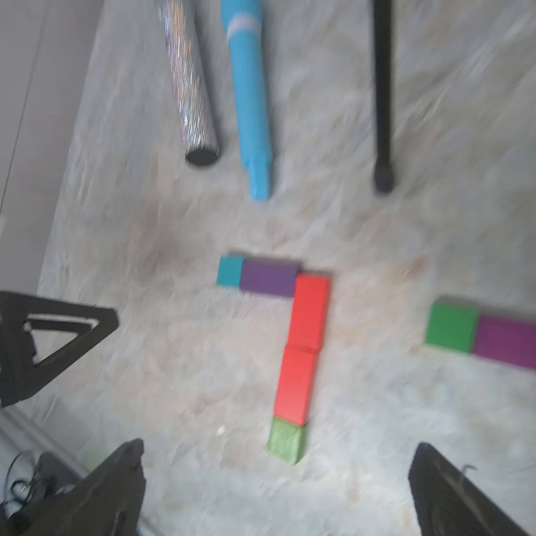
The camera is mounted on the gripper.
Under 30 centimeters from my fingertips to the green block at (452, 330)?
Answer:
yes
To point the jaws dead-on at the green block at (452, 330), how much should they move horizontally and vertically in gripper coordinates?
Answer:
right: 4.9 inches and down: 1.5 inches
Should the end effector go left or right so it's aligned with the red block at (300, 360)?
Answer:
right
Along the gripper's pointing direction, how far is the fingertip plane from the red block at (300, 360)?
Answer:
~5.7 inches
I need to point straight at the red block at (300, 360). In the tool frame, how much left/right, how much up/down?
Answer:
right: 0.8 inches and down: 3.5 inches
